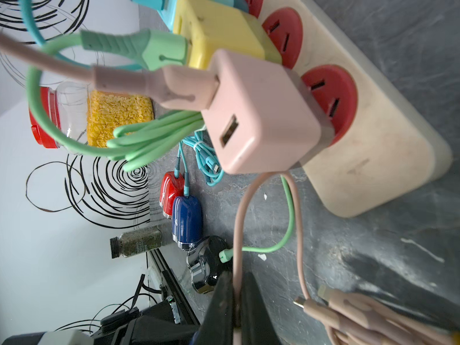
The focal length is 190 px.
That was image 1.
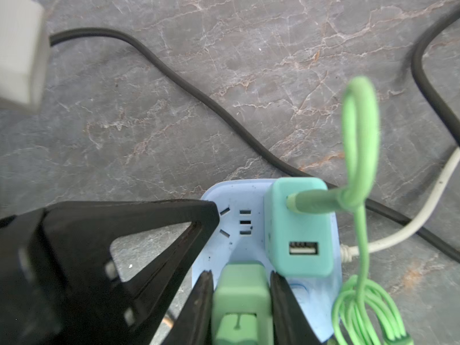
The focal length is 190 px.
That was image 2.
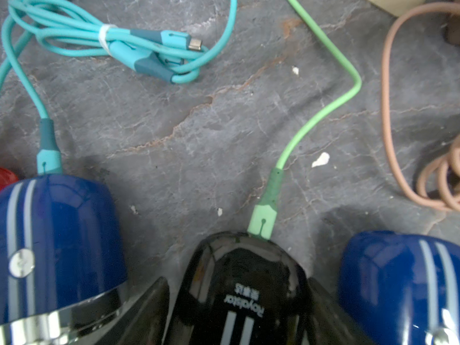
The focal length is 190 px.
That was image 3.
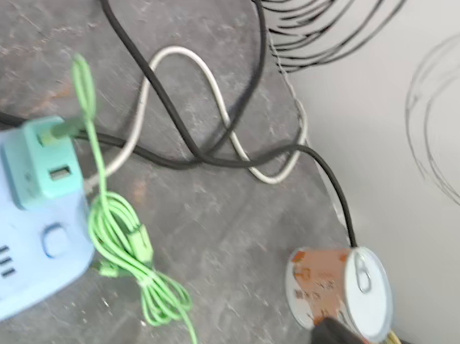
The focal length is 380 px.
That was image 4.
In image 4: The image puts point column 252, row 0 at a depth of 18.9 in.
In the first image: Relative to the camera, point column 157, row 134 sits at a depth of 3.5 in.
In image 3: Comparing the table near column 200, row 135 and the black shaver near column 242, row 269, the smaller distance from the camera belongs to the black shaver.
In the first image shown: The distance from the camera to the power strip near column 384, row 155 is 2.9 in.
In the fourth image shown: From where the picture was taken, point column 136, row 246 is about 10.2 in away.
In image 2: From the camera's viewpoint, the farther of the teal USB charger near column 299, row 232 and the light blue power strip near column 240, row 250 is the light blue power strip.
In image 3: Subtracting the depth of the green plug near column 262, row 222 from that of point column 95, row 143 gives 1.2 in.
